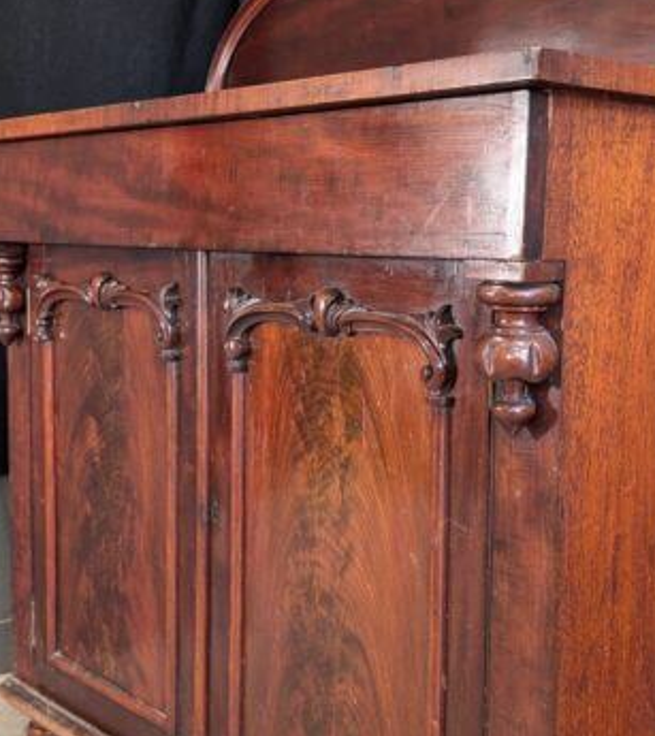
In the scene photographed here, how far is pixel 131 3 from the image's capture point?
2852 mm

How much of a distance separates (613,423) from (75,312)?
39.5 inches

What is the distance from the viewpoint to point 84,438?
2.08m

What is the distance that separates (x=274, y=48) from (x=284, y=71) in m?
0.05

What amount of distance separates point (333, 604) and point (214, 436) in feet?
1.01

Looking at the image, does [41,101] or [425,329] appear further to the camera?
[41,101]

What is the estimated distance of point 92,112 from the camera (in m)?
1.87

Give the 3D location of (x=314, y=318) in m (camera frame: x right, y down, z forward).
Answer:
(-0.01, -0.06, 1.57)

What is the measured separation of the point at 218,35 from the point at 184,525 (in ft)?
4.89

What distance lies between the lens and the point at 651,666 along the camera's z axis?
1431mm

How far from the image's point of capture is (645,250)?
1363 millimetres

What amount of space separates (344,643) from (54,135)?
89 cm

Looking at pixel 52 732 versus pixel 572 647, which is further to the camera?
pixel 52 732

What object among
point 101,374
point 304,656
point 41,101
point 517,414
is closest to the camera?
point 517,414

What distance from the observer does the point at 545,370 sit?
127 centimetres

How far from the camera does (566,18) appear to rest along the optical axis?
1.93m

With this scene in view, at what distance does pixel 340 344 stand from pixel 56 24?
1.49m

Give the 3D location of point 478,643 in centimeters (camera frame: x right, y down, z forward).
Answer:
(16, 29, 140)

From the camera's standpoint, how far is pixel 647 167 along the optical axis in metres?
1.35

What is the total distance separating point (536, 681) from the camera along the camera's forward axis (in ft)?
4.39

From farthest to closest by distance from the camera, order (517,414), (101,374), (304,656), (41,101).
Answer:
(41,101)
(101,374)
(304,656)
(517,414)

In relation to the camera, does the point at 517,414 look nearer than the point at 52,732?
Yes

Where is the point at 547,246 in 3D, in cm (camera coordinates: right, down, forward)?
(21, -11, 127)
